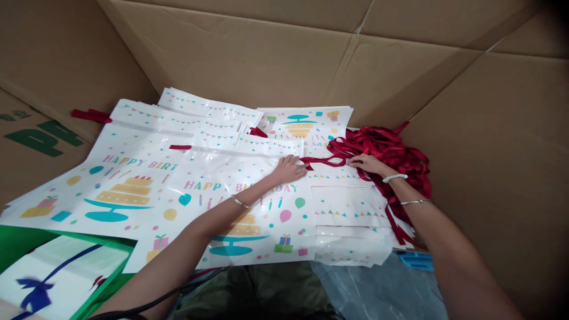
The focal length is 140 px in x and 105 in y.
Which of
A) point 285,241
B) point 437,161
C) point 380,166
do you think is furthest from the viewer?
point 437,161

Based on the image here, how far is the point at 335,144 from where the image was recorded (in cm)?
59.1

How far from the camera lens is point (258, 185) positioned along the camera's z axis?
38.6cm

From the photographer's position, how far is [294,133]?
64.6cm

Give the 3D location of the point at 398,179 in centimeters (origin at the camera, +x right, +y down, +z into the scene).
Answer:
(30.4, 6.4, 36.6)

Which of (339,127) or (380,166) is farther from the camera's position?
(339,127)

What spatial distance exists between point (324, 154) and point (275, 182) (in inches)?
10.36

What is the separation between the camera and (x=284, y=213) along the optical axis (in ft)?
1.17

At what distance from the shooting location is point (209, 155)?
0.46 meters

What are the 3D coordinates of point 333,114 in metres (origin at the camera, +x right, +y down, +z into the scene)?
(0.211, -0.263, 0.588)

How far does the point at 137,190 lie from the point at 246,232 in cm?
33.7

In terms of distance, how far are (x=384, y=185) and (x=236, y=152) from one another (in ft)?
1.72

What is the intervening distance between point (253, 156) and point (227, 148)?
97 mm

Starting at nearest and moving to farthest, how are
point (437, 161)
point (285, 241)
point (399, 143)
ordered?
point (285, 241), point (437, 161), point (399, 143)

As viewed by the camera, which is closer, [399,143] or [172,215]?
[172,215]

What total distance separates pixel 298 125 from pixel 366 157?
356 mm

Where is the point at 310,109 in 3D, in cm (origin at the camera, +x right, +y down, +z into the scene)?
(11.5, -28.8, 58.7)

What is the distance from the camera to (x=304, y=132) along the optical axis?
0.66 metres

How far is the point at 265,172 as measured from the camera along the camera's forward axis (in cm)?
44.7

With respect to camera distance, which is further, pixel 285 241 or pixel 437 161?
pixel 437 161

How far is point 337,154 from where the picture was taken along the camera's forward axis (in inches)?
21.78

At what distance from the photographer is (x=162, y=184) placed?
395 millimetres

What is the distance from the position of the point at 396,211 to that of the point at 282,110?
2.052 feet
